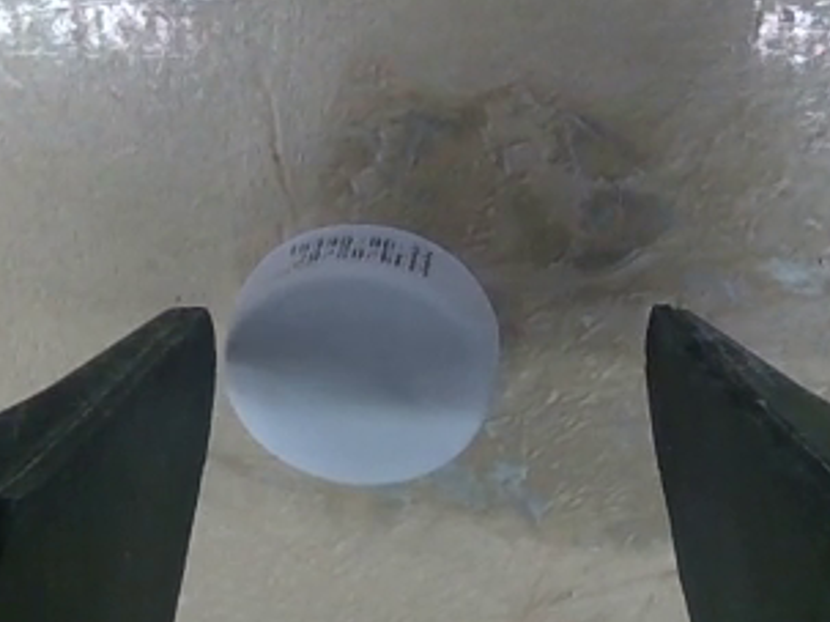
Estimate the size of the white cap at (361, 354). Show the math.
Actual size ≈ 3.9 cm
Edges: (233, 311), (495, 399)
Apparent size = √((495 − 233)² + (399 − 311)²) = 276 px
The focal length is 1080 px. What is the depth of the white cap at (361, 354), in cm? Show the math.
Distance from the camera = focal length × actual size / apparent size = 1080 × 3.9 / 276 = 15.3 cm
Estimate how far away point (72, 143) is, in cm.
15.3
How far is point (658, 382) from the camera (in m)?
0.143
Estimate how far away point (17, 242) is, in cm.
16.1
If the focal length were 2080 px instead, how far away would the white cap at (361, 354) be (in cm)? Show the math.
Distance from the camera = focal length × actual size / apparent size = 2080 × 3.9 / 276 = 29.4 cm
